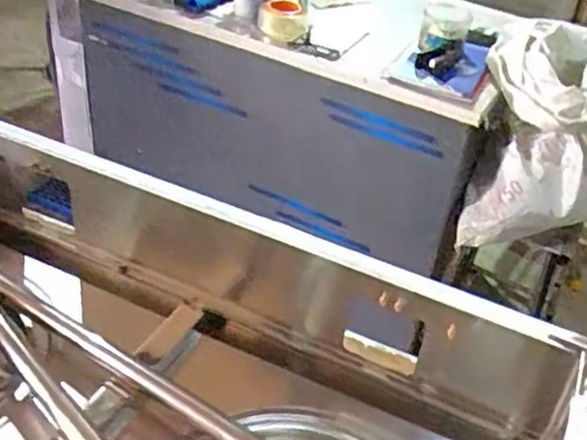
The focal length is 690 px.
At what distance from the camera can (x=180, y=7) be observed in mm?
1684

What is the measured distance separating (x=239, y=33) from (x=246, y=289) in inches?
31.95

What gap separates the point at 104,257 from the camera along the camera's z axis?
1.047 metres

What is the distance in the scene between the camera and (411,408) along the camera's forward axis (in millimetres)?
888

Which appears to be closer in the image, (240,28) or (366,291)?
(366,291)

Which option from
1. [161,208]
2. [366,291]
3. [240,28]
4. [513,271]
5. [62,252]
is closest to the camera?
[366,291]

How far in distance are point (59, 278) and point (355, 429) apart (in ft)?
1.640

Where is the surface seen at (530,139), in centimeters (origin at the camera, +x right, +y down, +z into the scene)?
(51.0, -17.3, 145.8)

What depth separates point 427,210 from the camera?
176.1 cm

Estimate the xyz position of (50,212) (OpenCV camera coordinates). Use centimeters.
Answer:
(-36.4, -1.2, 104.0)

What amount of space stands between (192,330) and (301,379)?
0.559ft

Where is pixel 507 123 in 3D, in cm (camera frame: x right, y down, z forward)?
(45.9, -20.8, 145.7)

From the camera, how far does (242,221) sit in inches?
33.82

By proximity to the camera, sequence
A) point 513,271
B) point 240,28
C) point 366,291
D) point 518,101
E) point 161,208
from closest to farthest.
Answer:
1. point 366,291
2. point 161,208
3. point 518,101
4. point 240,28
5. point 513,271

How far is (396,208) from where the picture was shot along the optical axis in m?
1.849

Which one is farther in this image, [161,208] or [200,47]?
[200,47]

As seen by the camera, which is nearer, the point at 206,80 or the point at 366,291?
the point at 366,291

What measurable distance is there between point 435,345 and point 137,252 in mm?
453

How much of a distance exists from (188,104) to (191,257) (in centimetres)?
101.1

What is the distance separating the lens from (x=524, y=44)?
4.842 feet

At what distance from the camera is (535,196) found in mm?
1482

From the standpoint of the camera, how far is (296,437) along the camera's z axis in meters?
0.869

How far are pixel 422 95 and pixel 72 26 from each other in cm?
121.0
